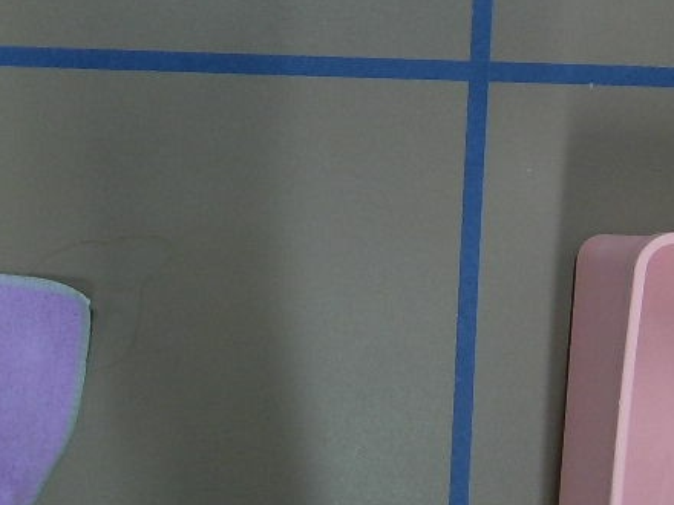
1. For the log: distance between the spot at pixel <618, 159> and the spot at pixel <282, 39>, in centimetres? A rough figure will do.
Approximately 18 cm.
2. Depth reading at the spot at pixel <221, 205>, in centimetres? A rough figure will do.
Approximately 37 cm.
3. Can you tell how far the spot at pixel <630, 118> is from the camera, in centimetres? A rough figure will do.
Approximately 35 cm.
